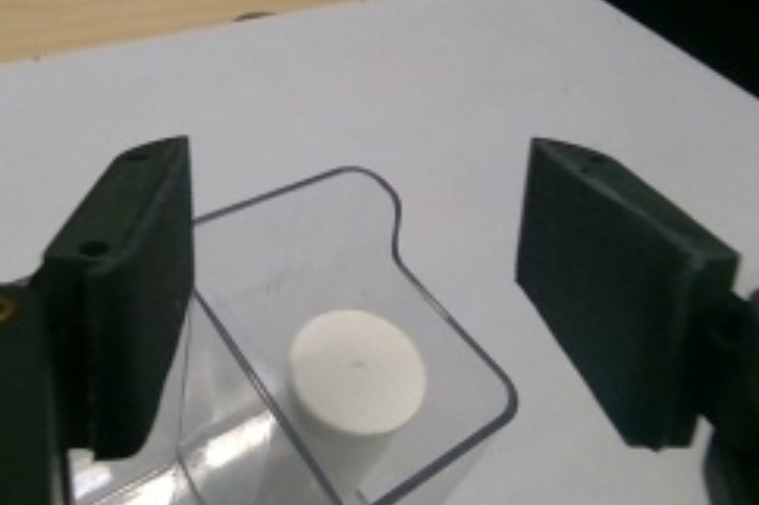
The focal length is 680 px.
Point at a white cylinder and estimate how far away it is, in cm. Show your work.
Pixel: (359, 377)
Edge pixels: (304, 440), (393, 326)
Size in pixels = √((393 - 304)² + (440 - 326)²) = 145 px
Real size ≈ 3.0 cm
Distance from the camera = focal length · real size / size in pixels = 680 · 3.0 / 145 = 14.1 cm
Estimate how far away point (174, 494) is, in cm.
19.5
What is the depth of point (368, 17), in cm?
42.1
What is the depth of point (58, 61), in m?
0.333
